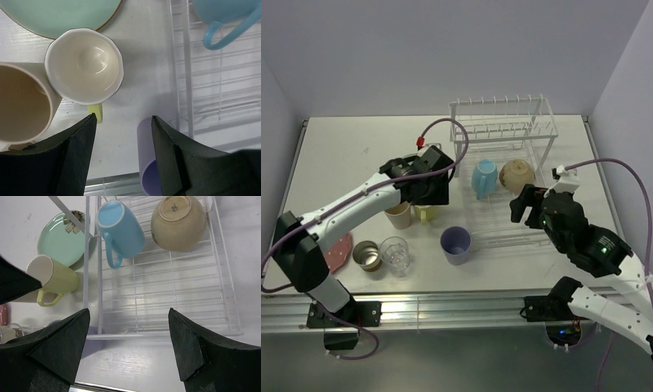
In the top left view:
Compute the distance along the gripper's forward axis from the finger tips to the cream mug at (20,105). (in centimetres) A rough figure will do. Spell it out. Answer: five centimetres
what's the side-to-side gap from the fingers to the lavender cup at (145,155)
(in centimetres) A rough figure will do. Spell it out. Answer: right: three centimetres
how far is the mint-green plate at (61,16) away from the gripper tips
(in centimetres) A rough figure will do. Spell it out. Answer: twenty centimetres
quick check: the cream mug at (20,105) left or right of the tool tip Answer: left
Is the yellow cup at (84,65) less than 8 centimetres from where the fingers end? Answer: nope
